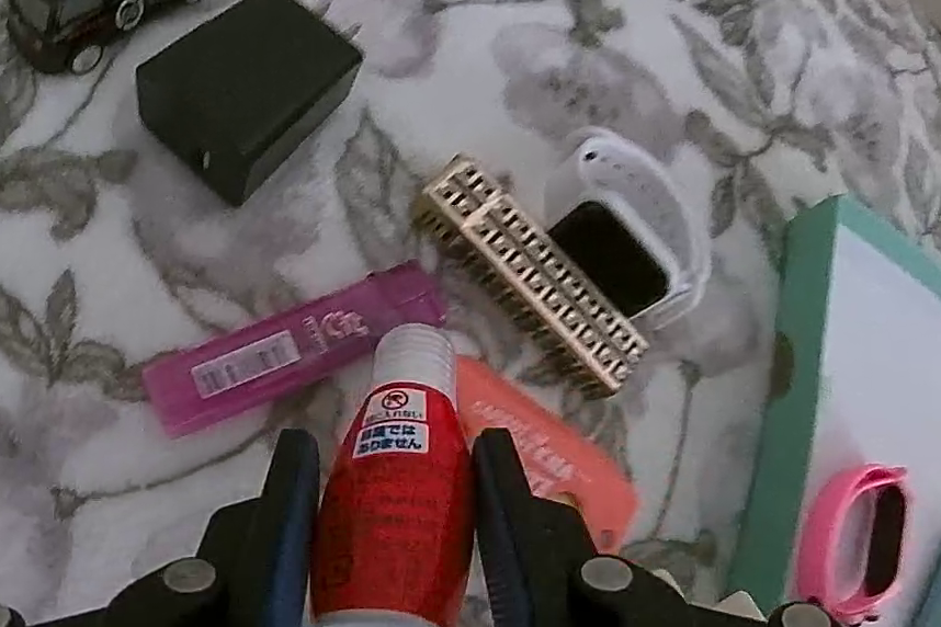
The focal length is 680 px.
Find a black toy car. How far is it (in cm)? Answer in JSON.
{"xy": [70, 7], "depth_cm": 16.6}
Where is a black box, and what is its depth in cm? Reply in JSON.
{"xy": [247, 86], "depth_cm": 16.5}
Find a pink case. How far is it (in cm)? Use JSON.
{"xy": [235, 373], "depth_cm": 16.1}
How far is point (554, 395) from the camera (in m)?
0.19
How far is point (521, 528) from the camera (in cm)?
9.4
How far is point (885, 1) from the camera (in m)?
0.33
